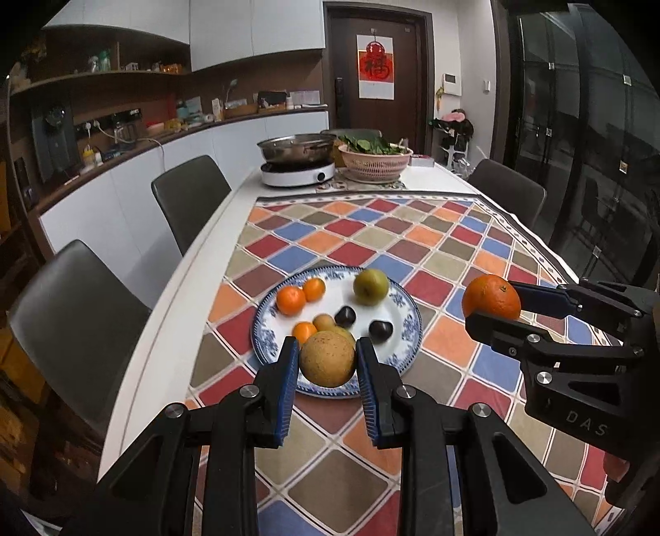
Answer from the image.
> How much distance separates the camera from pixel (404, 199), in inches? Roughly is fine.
26
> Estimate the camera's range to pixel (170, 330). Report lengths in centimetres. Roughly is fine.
33
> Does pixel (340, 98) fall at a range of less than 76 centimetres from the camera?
no
